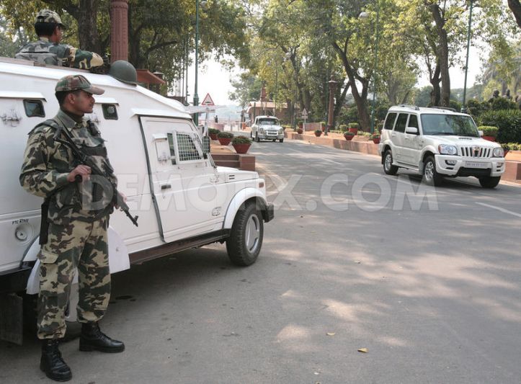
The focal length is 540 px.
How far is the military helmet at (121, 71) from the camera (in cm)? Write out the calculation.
Edges: (108, 72), (136, 72)
Physical size: about 23.4 cm
Size in the image = 136 - 108 = 28 px
Depth = focal length * physical size / size in the image = 540 * 23.4 / 28 = 451.3 cm
